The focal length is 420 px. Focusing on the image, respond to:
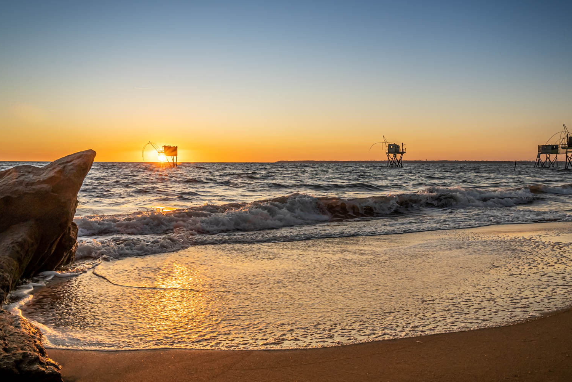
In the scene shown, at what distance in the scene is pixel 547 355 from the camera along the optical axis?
2.90 meters

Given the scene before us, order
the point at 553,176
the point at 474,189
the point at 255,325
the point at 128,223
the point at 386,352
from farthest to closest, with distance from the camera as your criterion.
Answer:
the point at 553,176
the point at 474,189
the point at 128,223
the point at 255,325
the point at 386,352

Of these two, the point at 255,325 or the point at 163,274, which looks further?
the point at 163,274

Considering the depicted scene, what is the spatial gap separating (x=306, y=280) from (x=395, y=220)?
25.0ft

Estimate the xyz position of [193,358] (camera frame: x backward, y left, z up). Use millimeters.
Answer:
(-3151, 685, -1248)

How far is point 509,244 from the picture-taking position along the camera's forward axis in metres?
7.65

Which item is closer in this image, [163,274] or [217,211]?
[163,274]

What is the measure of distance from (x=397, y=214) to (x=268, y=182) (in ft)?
56.3

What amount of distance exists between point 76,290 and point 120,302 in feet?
3.07

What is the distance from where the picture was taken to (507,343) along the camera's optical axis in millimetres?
3159

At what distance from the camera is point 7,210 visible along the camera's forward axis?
5557 millimetres

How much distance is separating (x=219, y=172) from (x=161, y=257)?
4545 centimetres

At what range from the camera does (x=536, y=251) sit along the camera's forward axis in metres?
6.89

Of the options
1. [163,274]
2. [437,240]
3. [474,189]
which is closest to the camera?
[163,274]

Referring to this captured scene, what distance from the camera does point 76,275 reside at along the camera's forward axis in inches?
240

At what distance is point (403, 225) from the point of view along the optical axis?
430 inches

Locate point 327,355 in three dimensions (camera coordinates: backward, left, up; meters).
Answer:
(-3.10, -0.31, -1.23)

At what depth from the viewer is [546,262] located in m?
6.02

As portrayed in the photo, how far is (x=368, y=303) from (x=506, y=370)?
1.72 metres

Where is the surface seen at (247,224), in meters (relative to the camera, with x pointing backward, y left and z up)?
(-11.16, 1.01, -0.89)

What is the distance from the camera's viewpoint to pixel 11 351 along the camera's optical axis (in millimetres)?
2819

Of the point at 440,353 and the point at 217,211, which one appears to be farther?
the point at 217,211

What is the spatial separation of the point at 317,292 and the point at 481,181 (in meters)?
34.0
